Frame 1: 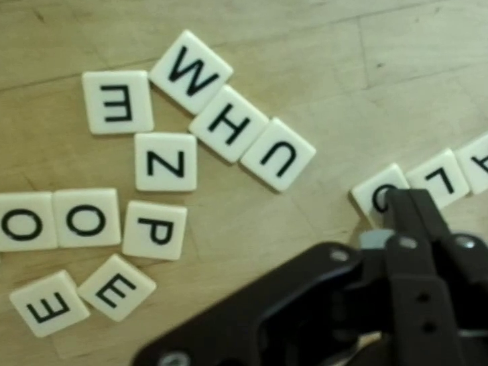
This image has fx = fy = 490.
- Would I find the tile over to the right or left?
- left
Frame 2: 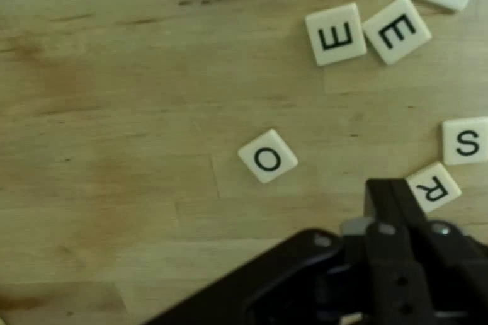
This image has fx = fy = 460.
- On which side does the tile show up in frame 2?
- right
